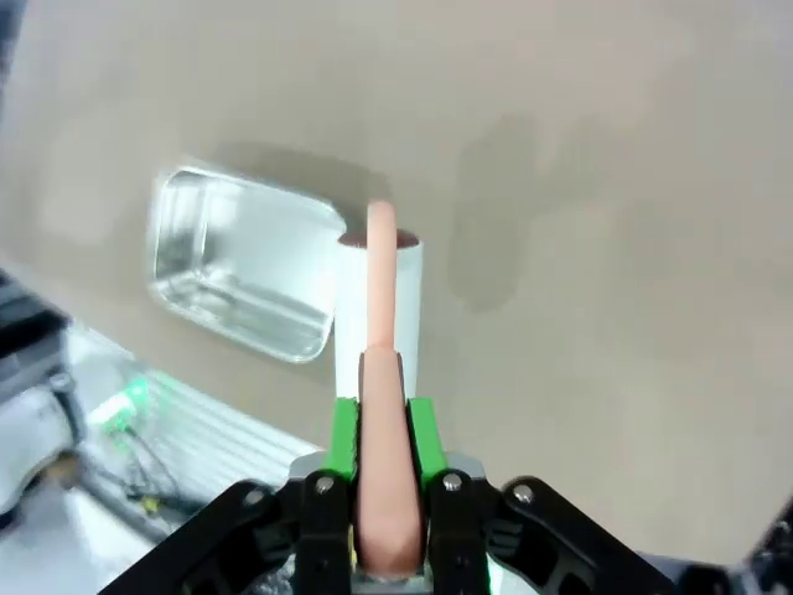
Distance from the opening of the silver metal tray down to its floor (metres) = 0.057
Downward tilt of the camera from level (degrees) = 68
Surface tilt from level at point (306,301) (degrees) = 5
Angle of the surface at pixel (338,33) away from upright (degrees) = 90
